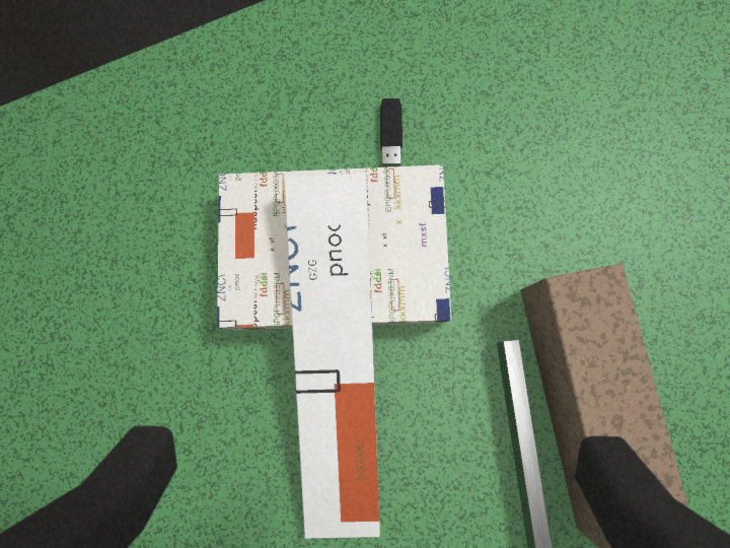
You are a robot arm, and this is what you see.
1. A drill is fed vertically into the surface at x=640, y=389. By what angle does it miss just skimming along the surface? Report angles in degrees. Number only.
90
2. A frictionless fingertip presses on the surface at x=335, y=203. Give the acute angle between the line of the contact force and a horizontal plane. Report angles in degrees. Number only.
74
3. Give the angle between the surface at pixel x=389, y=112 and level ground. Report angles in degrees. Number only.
0
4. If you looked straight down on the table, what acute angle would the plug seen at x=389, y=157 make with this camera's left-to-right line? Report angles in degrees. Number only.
90
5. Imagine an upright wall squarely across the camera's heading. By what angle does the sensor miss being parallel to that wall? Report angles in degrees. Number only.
81
